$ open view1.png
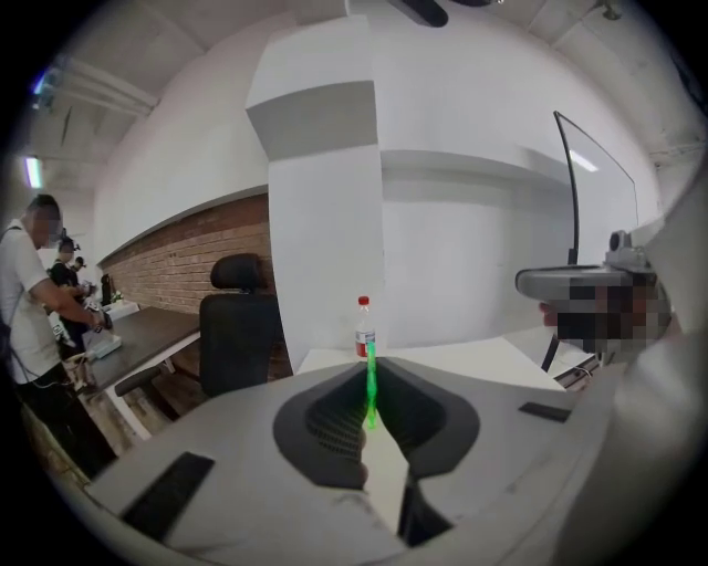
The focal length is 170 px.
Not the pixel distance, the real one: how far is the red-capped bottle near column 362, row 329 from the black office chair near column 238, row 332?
56.1 cm
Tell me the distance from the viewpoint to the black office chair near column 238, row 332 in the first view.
62.2 cm
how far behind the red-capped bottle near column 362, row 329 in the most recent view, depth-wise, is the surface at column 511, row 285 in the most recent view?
18.5 cm
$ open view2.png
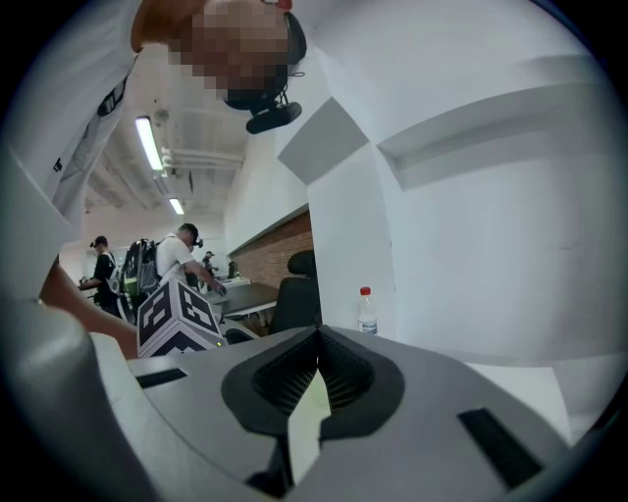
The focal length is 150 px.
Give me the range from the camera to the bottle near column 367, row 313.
40.4 cm
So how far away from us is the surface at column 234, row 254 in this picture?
362.2 cm
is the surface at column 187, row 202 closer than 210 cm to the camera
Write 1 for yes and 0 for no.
0
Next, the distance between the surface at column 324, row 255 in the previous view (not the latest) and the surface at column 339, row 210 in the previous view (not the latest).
15.0 cm
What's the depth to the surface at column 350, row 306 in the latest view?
53.8 cm
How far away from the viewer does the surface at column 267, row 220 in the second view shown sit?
129.7 cm
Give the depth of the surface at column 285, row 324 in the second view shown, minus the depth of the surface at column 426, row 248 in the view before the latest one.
22.3 cm
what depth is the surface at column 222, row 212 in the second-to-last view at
69.6 cm
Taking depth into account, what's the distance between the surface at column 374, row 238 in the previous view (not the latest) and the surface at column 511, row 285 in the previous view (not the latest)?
76.1 cm
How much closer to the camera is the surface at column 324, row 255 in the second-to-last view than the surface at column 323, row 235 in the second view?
11.3 cm
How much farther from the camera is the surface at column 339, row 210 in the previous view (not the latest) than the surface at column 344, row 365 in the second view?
42.1 cm
